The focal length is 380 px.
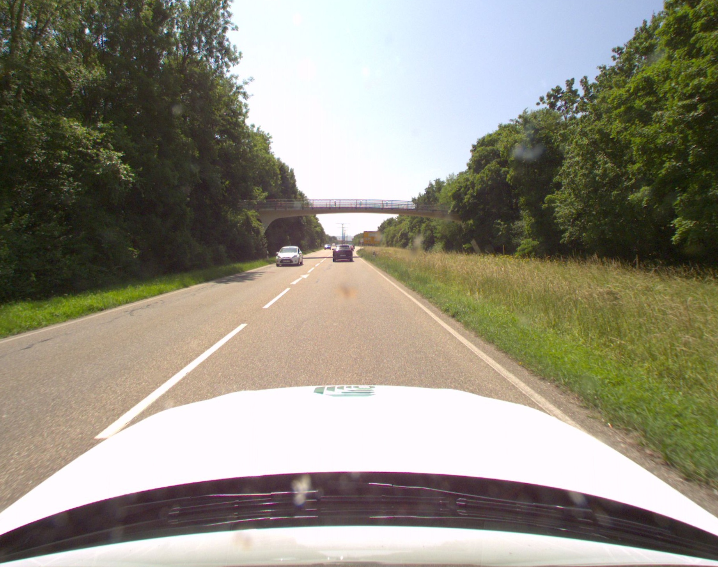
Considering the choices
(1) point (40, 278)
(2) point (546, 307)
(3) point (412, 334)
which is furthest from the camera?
(1) point (40, 278)

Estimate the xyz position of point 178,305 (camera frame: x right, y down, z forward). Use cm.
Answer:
(-482, 56, 991)

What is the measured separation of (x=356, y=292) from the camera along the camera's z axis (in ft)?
39.5

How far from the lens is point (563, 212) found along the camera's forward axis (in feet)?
82.3

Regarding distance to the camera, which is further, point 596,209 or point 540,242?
point 540,242

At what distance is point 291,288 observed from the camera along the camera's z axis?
44.5 feet

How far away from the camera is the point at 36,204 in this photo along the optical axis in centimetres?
1430

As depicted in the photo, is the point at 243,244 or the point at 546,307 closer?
the point at 546,307

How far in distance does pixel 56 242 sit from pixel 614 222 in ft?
87.7

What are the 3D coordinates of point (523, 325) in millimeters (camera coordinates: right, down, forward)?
(2840, 689, 6877)

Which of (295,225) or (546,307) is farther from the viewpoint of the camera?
(295,225)

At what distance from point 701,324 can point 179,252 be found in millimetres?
21299

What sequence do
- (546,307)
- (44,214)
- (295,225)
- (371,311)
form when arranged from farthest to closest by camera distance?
(295,225), (44,214), (371,311), (546,307)

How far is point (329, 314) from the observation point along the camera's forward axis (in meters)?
8.35

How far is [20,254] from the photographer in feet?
36.8

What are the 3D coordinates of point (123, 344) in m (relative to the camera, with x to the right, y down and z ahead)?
(-3.81, 0.97, 6.04)

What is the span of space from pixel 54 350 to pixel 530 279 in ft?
29.3

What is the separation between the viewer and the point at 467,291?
11.8 metres

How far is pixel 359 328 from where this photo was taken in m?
7.00

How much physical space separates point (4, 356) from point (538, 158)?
35685 mm

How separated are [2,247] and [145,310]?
17.0 feet

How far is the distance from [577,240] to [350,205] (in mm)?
24418

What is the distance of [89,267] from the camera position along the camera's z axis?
1384 cm
